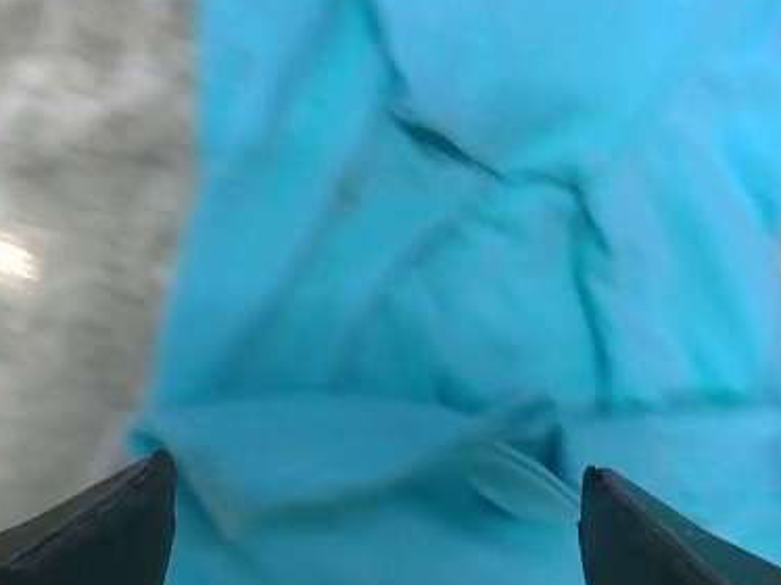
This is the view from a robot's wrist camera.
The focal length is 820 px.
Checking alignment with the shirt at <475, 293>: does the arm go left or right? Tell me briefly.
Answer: Going by the photo, right.
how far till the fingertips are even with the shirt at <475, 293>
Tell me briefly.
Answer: Looks like 10.1cm.
